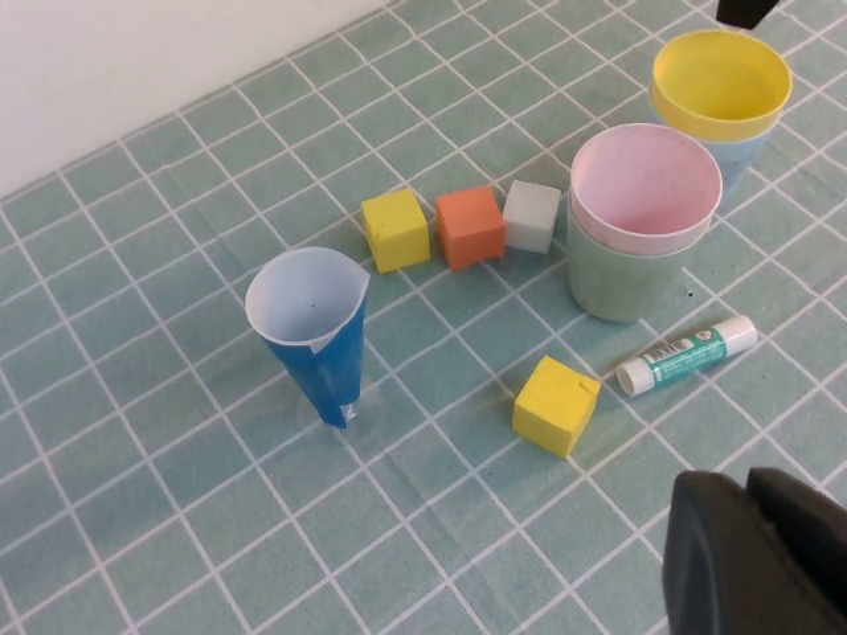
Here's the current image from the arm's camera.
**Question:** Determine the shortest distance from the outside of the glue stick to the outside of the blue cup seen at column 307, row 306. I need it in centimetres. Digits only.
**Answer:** 14.1

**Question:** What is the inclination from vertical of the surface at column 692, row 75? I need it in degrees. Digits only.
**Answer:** 33

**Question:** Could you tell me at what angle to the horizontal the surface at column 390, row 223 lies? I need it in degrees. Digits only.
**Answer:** 1

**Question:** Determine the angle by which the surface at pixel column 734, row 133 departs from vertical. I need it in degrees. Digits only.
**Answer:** 3

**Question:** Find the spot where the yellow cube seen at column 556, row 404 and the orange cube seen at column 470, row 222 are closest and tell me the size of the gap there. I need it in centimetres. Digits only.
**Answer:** 9.4

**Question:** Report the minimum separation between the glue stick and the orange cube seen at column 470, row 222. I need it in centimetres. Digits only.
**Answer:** 10.5

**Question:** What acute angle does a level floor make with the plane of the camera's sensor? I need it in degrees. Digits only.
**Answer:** 33

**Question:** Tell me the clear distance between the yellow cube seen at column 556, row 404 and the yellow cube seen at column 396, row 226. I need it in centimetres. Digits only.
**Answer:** 11.5

